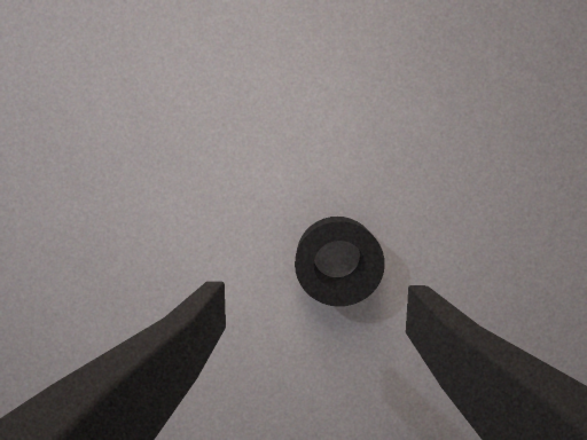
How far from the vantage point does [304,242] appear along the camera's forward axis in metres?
0.17

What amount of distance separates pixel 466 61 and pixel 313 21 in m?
0.09

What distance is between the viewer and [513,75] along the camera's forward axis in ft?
0.53

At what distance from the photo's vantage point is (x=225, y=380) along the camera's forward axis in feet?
0.70

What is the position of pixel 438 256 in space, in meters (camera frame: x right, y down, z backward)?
(0.098, 0.025, -0.183)

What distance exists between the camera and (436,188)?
0.17m

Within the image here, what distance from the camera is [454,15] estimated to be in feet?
0.52

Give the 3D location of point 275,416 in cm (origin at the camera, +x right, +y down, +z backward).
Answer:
(-1.4, 15.7, -21.6)

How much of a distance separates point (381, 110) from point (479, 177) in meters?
0.08

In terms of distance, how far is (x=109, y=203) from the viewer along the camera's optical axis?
7.59 inches

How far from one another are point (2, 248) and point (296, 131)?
9.38 inches

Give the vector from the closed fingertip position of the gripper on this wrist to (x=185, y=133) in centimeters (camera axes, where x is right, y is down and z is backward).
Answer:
(-8.1, -9.4, -6.8)

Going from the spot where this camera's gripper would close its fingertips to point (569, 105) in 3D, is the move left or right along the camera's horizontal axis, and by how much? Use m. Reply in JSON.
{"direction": "right", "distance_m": 0.156}

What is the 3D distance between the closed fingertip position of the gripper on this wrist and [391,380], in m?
0.14

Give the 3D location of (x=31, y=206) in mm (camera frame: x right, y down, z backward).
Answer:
(-191, -10, -197)

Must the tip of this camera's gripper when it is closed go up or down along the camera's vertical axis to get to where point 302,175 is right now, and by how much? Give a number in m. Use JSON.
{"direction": "up", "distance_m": 0.066}

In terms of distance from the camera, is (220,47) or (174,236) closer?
(220,47)

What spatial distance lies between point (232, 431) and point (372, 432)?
11.3 cm

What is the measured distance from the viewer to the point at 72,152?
18.8 centimetres

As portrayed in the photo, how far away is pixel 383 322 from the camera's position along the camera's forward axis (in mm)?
195

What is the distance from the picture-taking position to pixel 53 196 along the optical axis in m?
0.20

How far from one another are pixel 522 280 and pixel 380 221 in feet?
0.34

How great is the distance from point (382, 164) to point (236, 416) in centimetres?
22.5

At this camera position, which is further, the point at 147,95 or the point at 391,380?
the point at 391,380
